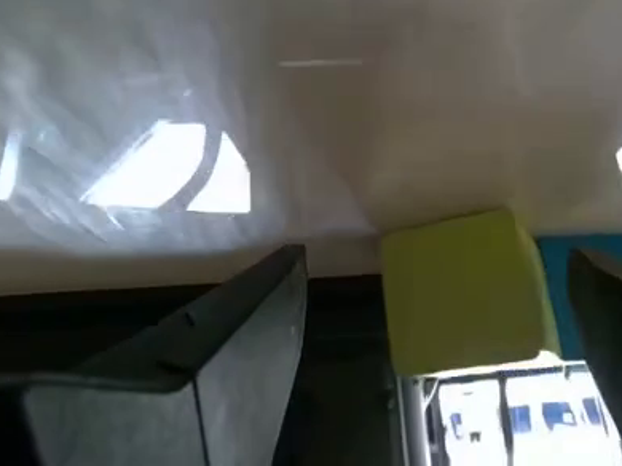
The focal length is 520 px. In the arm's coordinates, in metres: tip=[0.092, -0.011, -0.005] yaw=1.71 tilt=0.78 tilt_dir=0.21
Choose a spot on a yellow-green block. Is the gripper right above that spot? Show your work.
Yellow-green block: pixel (468, 292)
Spot straight below the gripper: (430, 215)
Error right in the image ≈ 0.007 m
Error up in the image ≈ -0.006 m
Image right, in the arm's axes = (cos(yaw), sin(yaw)) = (cos(1.71), sin(1.71)) = (-0.139, 0.990)
Image up, in the arm's axes = (-sin(yaw), cos(yaw)) = (-0.990, -0.139)
Move = error right × image right + error up × image up = 0.007 × (-0.139, 0.990) + (-0.006) × (-0.990, -0.139) = (0.005, 0.008) m
New position = tip + move = (0.092, -0.011) + (0.005, 0.008) = (0.097, -0.003) m
Length of the move = √(0.005² + 0.008²) = 0.009 m
Lined up (within 0.02 m)? 0.009 < 0.02, so yes
